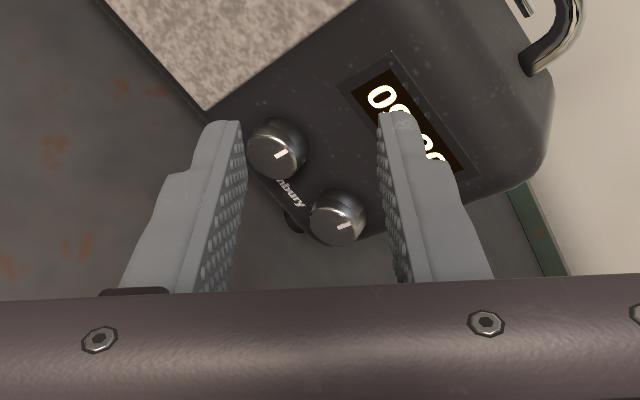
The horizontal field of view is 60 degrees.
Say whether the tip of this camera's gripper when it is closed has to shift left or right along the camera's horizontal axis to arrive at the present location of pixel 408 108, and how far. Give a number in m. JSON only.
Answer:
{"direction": "right", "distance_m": 0.039}

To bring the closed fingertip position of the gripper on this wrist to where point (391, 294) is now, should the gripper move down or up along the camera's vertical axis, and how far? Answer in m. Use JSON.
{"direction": "down", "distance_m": 0.029}

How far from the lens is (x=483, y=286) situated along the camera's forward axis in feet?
0.25

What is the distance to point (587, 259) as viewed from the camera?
563 mm

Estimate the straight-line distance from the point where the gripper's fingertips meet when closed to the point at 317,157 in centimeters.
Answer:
10.3

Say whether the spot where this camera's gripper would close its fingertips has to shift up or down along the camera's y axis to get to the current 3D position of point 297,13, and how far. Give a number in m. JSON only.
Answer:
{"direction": "up", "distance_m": 0.058}

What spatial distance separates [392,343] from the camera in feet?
0.23

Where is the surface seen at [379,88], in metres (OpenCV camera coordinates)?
(0.025, -0.046, 0.227)

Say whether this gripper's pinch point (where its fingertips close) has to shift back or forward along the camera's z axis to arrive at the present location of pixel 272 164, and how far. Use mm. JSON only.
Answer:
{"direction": "forward", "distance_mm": 94}

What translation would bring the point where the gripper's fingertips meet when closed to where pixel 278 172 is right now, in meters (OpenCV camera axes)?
(-0.017, 0.003, 0.096)

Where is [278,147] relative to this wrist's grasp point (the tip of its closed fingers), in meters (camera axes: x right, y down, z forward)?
(-0.016, -0.008, 0.086)

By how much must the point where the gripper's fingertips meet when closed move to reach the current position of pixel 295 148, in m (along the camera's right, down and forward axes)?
(-0.008, -0.007, 0.088)

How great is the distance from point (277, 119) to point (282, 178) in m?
0.03

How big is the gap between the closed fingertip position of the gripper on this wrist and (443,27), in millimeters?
83

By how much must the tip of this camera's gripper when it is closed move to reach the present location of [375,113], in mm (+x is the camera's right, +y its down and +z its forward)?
(26, -21, 72)

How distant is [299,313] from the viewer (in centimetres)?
7.4

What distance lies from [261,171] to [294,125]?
0.03m

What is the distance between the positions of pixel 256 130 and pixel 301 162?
0.03m

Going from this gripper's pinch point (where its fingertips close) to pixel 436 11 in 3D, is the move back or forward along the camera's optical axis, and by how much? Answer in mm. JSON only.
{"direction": "forward", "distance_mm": 43}

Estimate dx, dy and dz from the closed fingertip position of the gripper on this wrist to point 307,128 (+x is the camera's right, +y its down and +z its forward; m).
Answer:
(-0.003, -0.017, 0.093)
